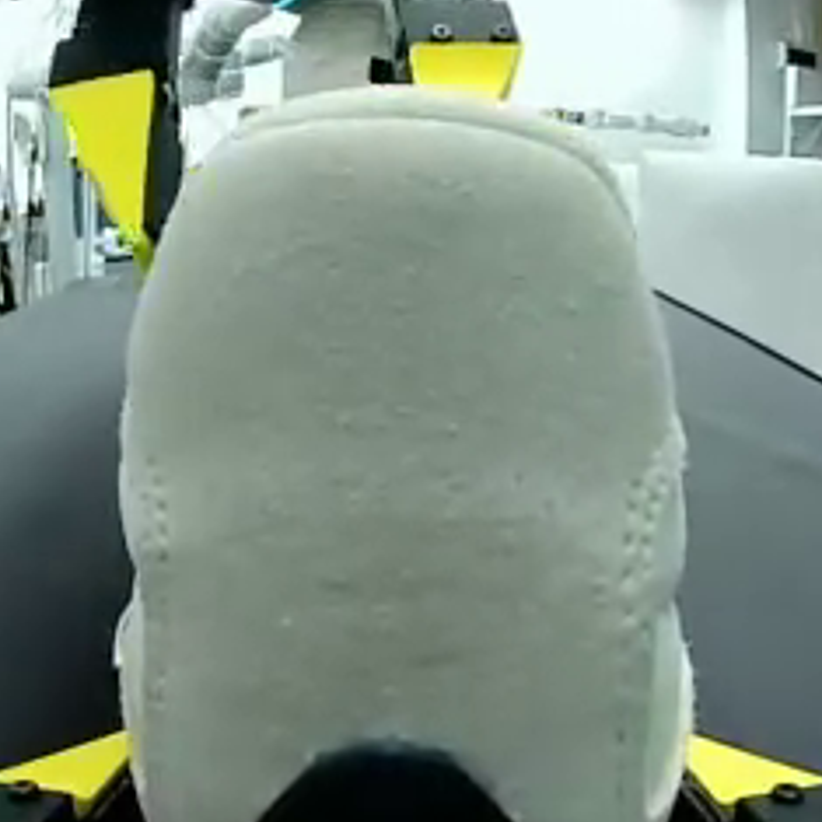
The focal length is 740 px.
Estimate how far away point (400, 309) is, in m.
0.068
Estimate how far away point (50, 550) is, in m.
0.234
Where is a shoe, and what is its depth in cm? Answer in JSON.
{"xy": [411, 414], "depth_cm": 6.8}
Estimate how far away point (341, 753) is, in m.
0.068
